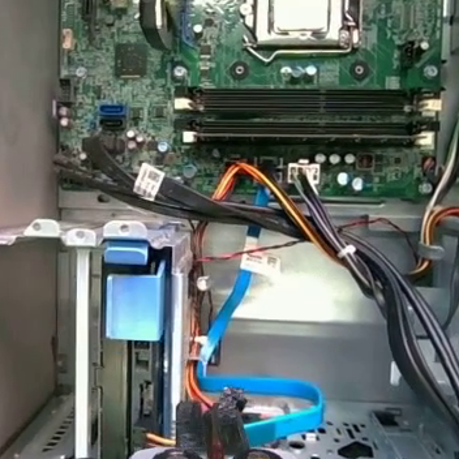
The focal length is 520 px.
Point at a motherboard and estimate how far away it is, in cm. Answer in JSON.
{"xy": [261, 33], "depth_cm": 32.6}
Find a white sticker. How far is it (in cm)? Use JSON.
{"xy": [148, 181], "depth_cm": 27.3}
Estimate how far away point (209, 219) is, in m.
0.284
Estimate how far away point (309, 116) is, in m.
0.326
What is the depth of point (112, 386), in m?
0.214
